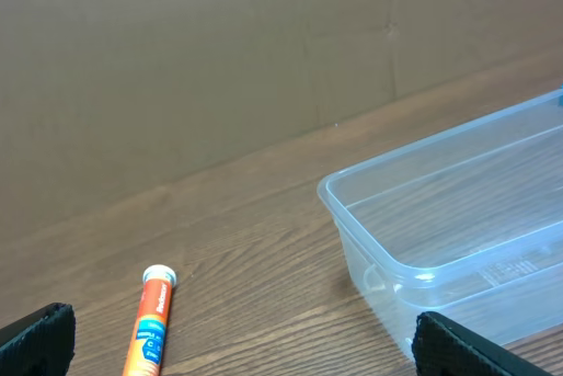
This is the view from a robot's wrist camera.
**Question:** How far away from the viewer does the container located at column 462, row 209 sit?
**Answer:** 35.2 cm

**Question:** How much do the fingers need to go left or right to get in line with the container?
**Answer:** Right: 21.8 cm

